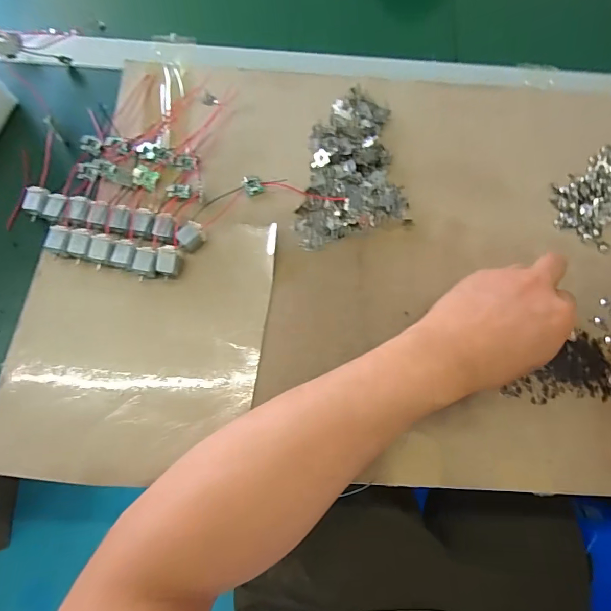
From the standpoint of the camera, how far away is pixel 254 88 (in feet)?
1.44

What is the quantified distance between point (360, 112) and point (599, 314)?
0.979ft

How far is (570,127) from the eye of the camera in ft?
1.39

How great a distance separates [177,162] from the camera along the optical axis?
1.316ft

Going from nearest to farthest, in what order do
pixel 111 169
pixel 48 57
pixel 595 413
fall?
pixel 595 413 → pixel 111 169 → pixel 48 57

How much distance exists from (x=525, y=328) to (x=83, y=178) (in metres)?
0.41

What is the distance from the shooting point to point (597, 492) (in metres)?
0.28

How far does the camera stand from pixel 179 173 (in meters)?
0.40

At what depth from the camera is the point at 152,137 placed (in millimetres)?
412

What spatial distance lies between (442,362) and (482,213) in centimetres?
19.6

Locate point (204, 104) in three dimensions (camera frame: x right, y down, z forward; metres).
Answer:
(-0.099, -0.198, 0.427)

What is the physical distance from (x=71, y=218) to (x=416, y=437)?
352 millimetres

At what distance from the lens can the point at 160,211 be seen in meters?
0.37

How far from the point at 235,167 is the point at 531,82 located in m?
0.33

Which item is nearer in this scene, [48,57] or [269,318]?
[269,318]

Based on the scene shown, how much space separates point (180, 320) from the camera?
13.81 inches

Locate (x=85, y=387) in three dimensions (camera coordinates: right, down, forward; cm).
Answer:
(-17.9, 6.9, 32.3)

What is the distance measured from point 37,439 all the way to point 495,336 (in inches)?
14.11

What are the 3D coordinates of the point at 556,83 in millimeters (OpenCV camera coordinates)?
(273, -237, 441)

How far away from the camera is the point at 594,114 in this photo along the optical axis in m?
0.43

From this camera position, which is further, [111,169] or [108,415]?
[111,169]

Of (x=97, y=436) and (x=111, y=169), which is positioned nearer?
(x=97, y=436)

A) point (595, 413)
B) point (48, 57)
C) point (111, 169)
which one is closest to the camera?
point (595, 413)
